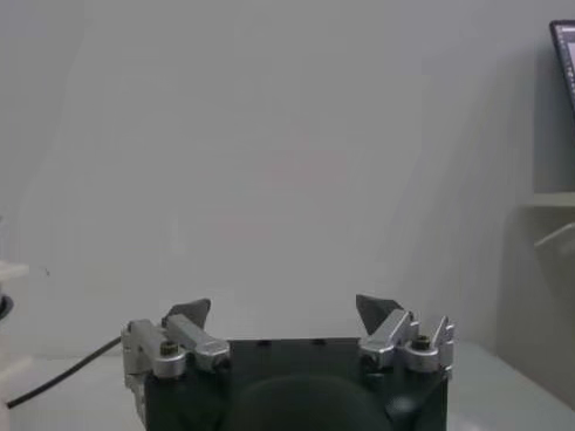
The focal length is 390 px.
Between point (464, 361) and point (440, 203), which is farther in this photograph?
point (440, 203)

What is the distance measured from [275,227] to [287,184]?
65mm

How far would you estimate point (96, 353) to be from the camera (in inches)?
18.37

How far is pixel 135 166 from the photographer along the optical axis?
542mm

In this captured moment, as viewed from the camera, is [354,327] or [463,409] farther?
[354,327]

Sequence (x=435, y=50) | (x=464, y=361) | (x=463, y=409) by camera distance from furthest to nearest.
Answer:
(x=435, y=50) → (x=464, y=361) → (x=463, y=409)

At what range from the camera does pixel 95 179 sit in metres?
0.538

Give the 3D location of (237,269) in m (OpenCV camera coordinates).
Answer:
(-0.074, 0.080, 0.562)

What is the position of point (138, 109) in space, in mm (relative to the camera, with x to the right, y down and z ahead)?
(-210, -149, 538)

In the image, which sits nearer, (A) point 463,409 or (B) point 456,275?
(A) point 463,409

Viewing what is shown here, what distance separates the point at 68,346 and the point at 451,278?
58.0 cm

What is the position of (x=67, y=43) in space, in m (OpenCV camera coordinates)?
(-0.306, -0.238, 0.525)

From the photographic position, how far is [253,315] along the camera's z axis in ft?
1.861

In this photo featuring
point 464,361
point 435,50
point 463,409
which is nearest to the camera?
point 463,409

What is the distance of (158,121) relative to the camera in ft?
1.776

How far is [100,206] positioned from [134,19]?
0.266 m

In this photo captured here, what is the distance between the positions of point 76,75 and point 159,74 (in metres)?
0.115

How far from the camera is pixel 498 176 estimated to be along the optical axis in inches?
23.31

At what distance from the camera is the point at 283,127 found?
0.558 metres

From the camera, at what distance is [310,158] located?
1.851 feet

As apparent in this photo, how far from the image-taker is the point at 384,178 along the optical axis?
57.6 centimetres

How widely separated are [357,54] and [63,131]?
1.419ft

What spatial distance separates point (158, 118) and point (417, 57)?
385 millimetres
